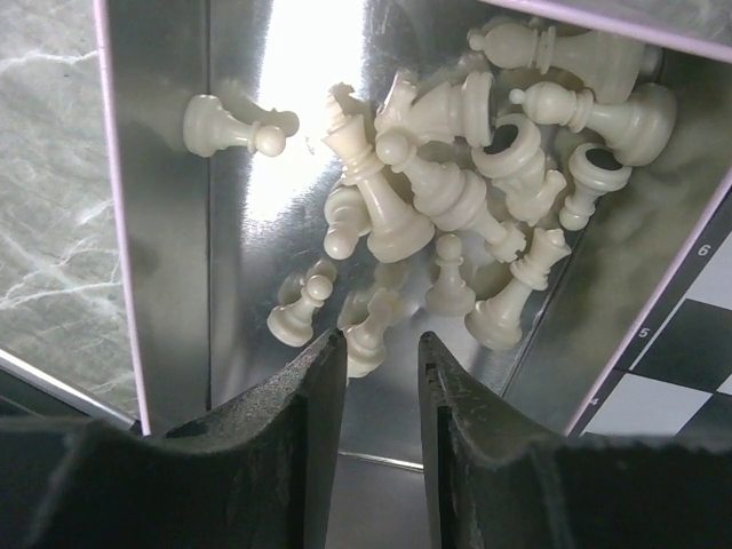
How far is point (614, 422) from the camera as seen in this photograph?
0.172 metres

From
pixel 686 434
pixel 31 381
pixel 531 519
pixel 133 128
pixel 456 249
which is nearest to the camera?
pixel 531 519

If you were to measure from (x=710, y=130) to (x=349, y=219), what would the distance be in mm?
87

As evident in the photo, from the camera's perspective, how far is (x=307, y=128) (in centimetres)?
13.9

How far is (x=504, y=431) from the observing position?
73 mm

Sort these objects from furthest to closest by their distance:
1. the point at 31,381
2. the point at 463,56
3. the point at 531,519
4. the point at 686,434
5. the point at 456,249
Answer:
1. the point at 31,381
2. the point at 686,434
3. the point at 456,249
4. the point at 463,56
5. the point at 531,519

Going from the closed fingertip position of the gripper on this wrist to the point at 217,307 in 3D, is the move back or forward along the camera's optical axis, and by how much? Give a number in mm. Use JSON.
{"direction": "forward", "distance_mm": 30}

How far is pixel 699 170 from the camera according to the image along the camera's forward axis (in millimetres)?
96

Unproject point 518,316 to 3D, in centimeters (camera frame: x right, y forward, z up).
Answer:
(4.8, 15.2, -1.3)

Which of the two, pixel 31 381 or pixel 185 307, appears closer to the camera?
pixel 185 307

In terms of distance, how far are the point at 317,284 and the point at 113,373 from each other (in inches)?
4.22

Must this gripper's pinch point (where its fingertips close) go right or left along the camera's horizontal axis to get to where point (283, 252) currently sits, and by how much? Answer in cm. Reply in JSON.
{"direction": "left", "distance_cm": 3.1}

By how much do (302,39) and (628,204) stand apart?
0.097m

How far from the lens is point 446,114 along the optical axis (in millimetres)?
119

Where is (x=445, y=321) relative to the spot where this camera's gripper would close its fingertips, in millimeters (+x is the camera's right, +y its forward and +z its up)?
(23, 22, 2)

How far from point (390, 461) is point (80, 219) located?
156mm

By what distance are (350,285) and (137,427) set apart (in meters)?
0.128

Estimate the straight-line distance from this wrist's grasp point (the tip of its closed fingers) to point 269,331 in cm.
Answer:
5.3

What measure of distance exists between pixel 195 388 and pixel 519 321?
12.0 cm

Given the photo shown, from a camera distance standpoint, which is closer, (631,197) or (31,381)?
(631,197)

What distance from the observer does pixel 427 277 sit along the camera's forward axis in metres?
0.162

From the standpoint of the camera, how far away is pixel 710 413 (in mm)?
165

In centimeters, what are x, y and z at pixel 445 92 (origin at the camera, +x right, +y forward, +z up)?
(1.9, 11.8, 4.4)

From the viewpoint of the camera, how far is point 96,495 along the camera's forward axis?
0.037 meters

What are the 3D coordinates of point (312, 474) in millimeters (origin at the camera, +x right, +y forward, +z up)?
(-11, 100, -40)

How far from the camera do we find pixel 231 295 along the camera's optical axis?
17.6 centimetres

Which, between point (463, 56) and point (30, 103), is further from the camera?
point (30, 103)
